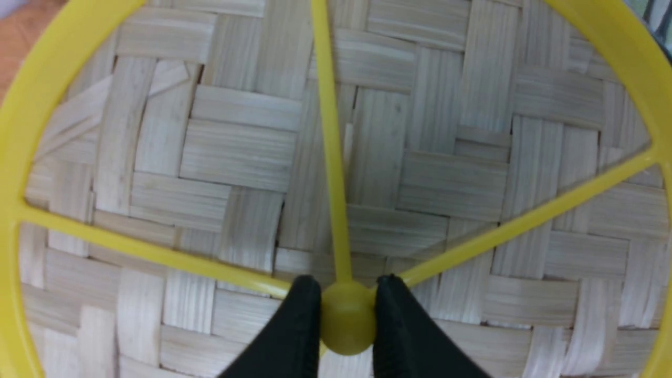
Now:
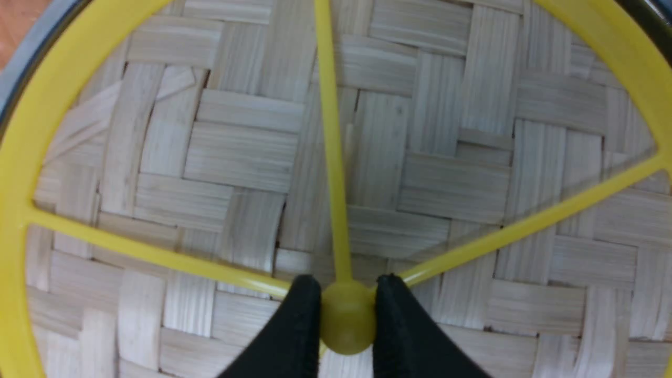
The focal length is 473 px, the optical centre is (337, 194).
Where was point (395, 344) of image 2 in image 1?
on the gripper
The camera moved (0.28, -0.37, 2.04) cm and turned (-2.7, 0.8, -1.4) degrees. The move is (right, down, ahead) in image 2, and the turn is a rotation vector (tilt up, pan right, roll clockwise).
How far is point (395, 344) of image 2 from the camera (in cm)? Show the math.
Match in image 1: it moves with the camera, so can't triangulate
Depth ≈ 9.0 cm
